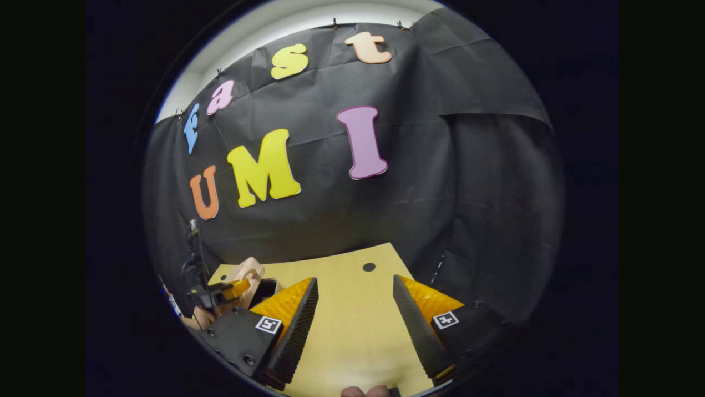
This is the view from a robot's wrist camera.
Determine whether point [473, 125] is located at a distance greater than 39 cm from the camera.
A: No B: Yes
Answer:
B
How far away does point [350, 161] sit from the point where this was shot?
A: 146 cm B: 319 cm C: 67 cm
Answer:
C
Checking: how far is point [374, 264] from my camera right now?
A: 66 cm B: 133 cm
Answer:
A
How far away from the viewer does point [231, 169] sit?
A: 140 cm B: 71 cm C: 18 cm D: 36 cm
Answer:
B
For this image, determine the depth of point [468, 245].
A: 46 cm B: 74 cm
Answer:
B
is the camera less than 160 cm away from point [378, 250]
A: Yes B: No
Answer:
A
Depth of point [217, 161] from the viewer?
A: 150 cm B: 328 cm C: 32 cm D: 69 cm
Answer:
D
